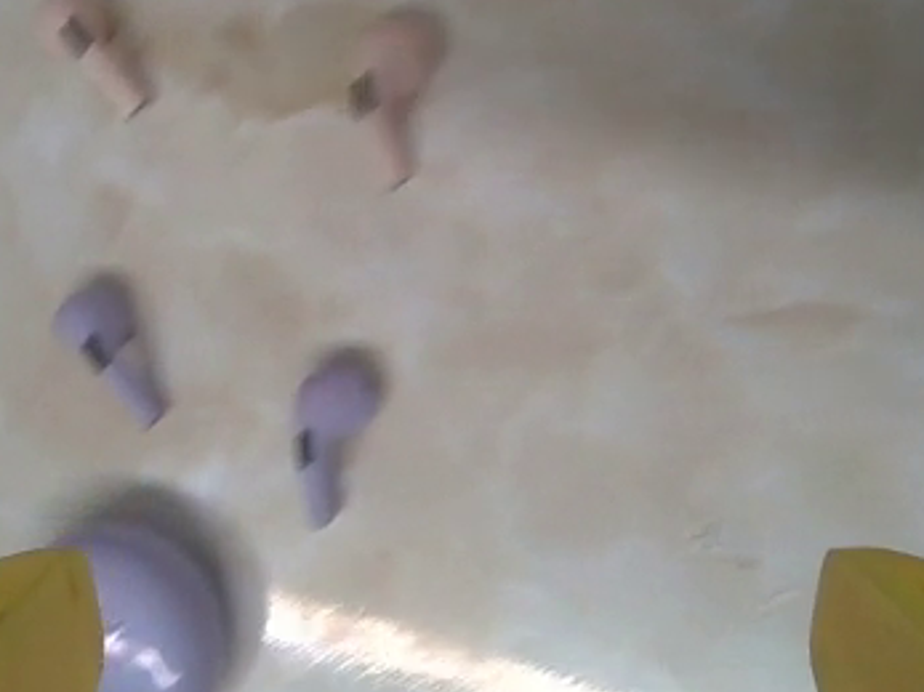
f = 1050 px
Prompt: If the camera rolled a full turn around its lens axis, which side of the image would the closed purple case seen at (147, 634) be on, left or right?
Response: left

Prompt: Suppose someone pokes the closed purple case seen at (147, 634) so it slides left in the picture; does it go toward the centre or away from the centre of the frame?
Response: away from the centre

